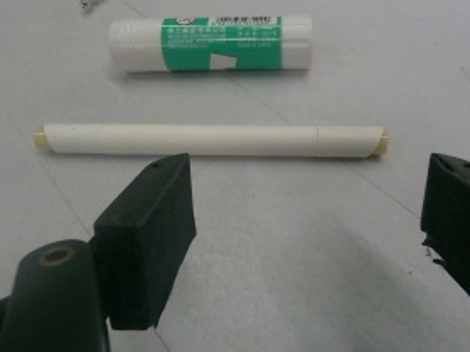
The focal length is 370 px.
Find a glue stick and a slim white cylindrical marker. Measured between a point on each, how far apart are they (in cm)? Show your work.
Glue stick: at (202, 44), depth ~ 17.3 cm
Slim white cylindrical marker: at (356, 142), depth ~ 14.9 cm
Offset in the image plane ~ 8.2 cm
Depth offset = 17.3 - 14.9 = 2.4 cm
Distance = sqrt(offset in the image plane**2 + depth offset**2) = sqrt(8.2**2 + 2.4**2) = 8.5 cm
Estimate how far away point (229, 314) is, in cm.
12.1
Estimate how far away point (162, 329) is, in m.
0.119
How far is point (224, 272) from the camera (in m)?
0.130
